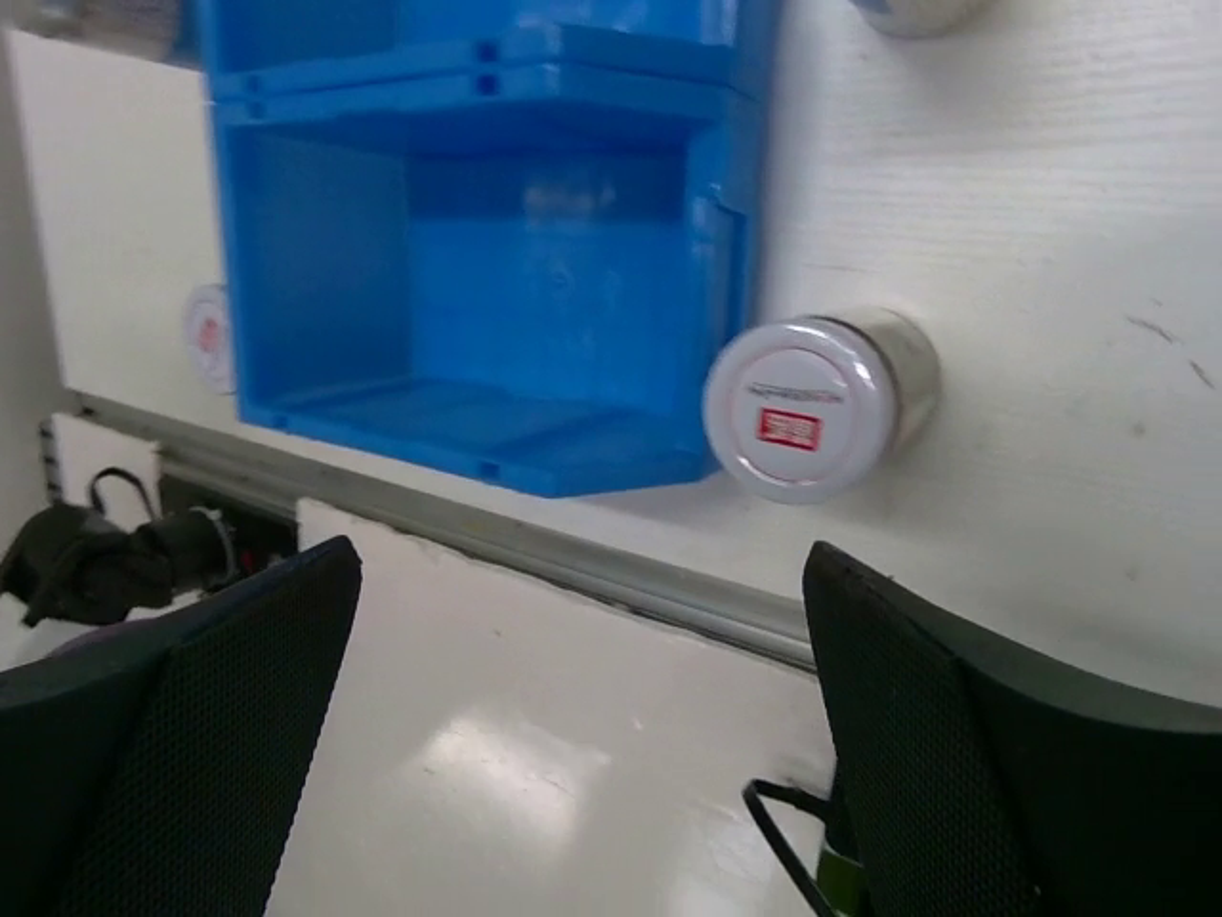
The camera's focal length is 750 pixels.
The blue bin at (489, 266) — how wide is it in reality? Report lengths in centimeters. roughly 15.0 centimeters
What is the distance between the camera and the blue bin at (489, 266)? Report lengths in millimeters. Estimated at 417 millimeters.
